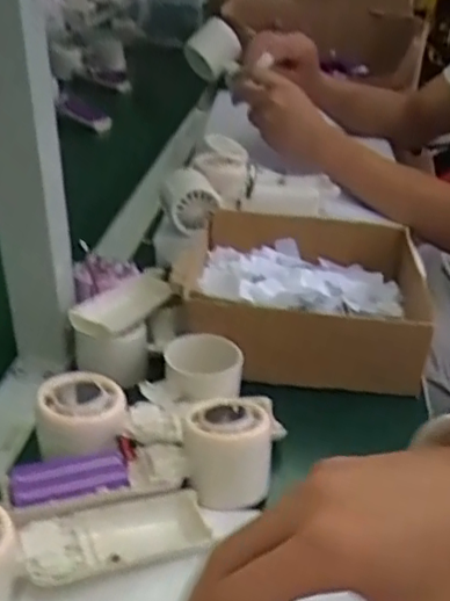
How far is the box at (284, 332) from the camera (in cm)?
65.3
